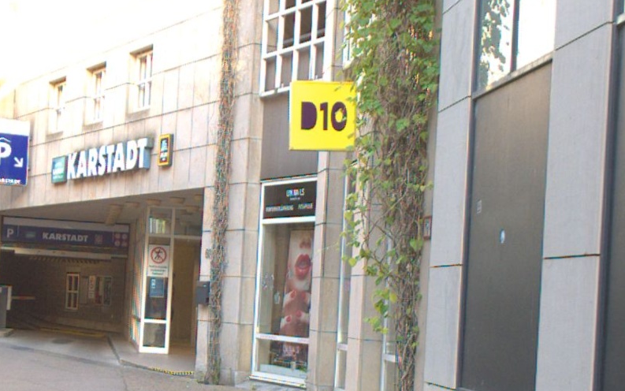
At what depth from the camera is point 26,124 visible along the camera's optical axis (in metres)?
30.6

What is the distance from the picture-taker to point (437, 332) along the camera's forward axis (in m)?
11.7

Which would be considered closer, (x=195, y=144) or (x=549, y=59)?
(x=549, y=59)

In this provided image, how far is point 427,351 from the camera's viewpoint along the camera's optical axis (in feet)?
40.5

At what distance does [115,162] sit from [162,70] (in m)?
2.35

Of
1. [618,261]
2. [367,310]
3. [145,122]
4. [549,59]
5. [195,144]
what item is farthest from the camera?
[145,122]

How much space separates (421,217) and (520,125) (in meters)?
2.78

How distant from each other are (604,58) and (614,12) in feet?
0.90

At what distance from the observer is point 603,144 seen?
8.24 m

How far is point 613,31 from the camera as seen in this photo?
8.21 meters

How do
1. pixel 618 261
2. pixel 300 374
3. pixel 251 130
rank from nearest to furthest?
pixel 618 261, pixel 300 374, pixel 251 130

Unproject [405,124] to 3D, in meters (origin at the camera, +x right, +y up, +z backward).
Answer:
(0.87, 0.64, -12.43)

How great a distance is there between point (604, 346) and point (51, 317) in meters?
36.8

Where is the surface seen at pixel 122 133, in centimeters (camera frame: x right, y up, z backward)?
(-388, 121, -2590)

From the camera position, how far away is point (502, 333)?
10171 mm

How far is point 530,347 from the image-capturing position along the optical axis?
375 inches

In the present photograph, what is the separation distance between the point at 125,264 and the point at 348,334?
20248mm

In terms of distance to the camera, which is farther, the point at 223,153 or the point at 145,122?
the point at 145,122

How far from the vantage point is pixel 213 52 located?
22646mm

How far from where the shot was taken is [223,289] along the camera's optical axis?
21.5 m

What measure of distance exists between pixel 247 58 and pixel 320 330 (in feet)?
17.1

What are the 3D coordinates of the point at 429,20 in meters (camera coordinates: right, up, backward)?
(1.09, 1.58, -12.50)

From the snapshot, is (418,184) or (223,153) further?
(223,153)
